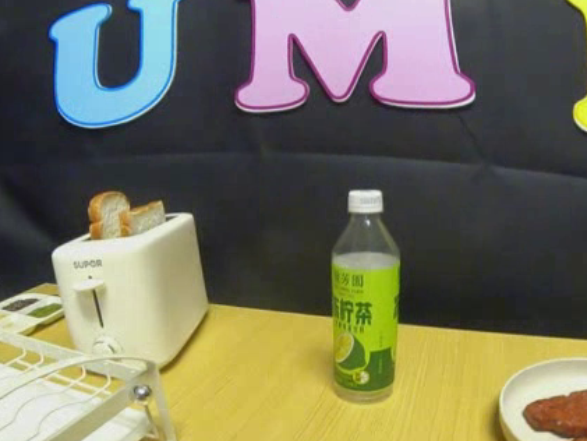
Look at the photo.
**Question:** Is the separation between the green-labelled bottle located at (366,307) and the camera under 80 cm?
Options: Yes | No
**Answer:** Yes

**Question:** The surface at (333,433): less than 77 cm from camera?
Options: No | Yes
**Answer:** Yes

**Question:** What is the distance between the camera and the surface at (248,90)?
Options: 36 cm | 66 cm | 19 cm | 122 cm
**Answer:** 66 cm

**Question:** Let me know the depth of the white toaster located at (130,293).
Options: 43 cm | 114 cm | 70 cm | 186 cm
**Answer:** 43 cm

